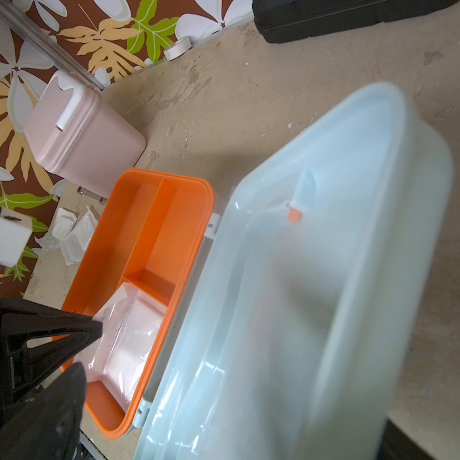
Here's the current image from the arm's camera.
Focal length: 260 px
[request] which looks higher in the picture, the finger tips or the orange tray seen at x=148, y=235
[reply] The orange tray seen at x=148, y=235 is higher in the picture.
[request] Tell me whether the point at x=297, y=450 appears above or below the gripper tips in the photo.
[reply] In the photo, the point at x=297, y=450 is below the gripper tips.
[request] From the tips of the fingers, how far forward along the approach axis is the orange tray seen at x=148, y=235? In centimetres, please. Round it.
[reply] Roughly 19cm ahead of the tips.
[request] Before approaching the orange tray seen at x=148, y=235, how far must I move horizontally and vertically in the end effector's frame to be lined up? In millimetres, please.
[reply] You'd move 55mm to the left and 46mm down.
